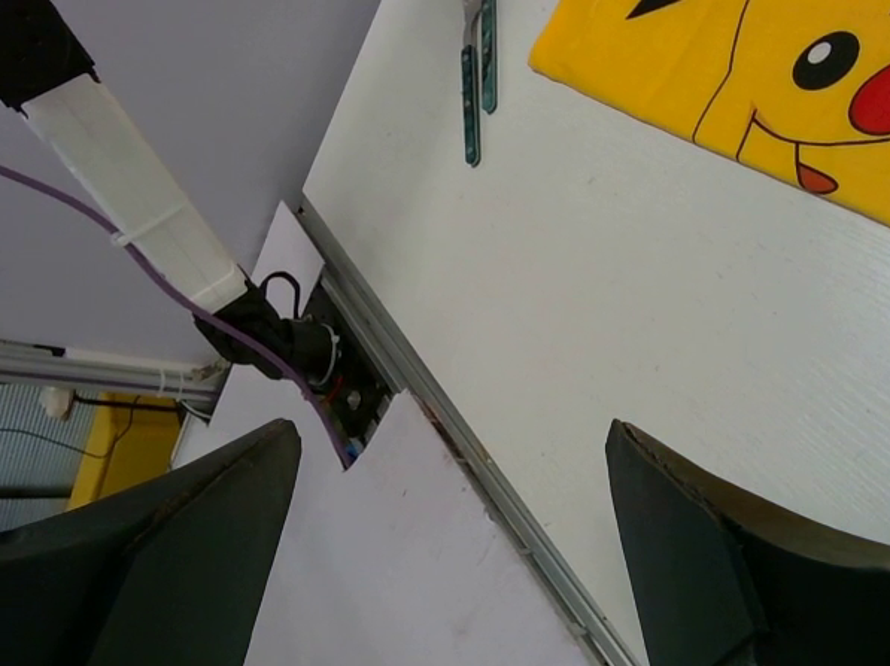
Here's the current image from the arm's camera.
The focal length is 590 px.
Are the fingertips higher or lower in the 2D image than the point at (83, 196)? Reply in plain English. In the 2D image, the fingertips appear lower than the point at (83, 196).
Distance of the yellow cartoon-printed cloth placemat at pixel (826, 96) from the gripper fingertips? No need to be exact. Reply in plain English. The Euclidean distance from the gripper fingertips to the yellow cartoon-printed cloth placemat is 11 inches.
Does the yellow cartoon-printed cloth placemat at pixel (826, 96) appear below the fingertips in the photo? No.
